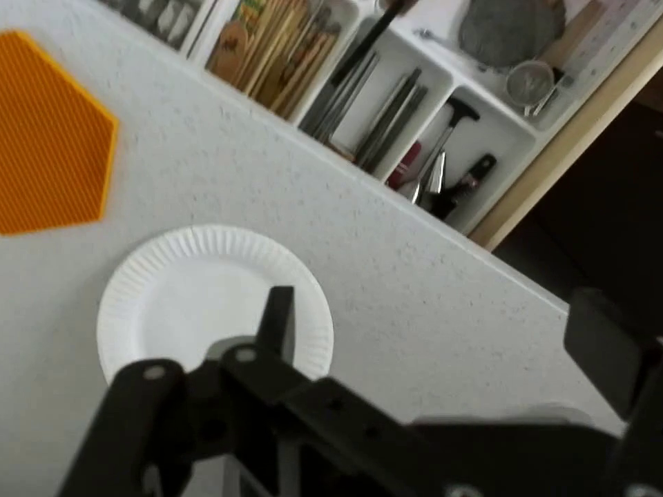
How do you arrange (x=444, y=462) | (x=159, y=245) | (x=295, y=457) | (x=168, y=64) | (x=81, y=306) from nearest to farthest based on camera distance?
(x=444, y=462) < (x=295, y=457) < (x=168, y=64) < (x=159, y=245) < (x=81, y=306)

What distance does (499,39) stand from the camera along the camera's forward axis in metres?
0.56

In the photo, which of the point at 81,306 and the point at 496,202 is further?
the point at 496,202

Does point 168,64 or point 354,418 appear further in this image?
point 168,64

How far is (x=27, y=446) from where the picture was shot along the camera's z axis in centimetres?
61.4

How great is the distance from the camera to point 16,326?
1.754 feet

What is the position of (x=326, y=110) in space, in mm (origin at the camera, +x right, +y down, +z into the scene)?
(-6, -158, 580)

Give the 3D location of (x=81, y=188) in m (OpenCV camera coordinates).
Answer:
(-0.224, -0.054, 0.456)

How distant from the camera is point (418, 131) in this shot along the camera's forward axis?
0.57 metres

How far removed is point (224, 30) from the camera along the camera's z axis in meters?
0.53

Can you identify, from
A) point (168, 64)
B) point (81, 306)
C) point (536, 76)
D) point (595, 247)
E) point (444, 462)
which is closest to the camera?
point (444, 462)

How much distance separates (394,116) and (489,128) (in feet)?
0.38

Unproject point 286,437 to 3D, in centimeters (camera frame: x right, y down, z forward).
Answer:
(-0.8, 3.6, 9.5)

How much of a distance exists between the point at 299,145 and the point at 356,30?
176mm

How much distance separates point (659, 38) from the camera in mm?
489

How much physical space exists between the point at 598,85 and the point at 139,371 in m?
0.56

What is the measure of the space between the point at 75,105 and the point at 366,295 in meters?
0.31

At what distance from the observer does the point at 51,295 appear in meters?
0.52

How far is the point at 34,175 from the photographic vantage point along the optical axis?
0.45 meters

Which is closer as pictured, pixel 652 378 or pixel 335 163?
pixel 652 378

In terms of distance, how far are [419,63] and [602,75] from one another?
0.19m

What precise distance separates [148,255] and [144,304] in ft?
0.20

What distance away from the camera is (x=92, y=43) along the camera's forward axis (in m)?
0.40
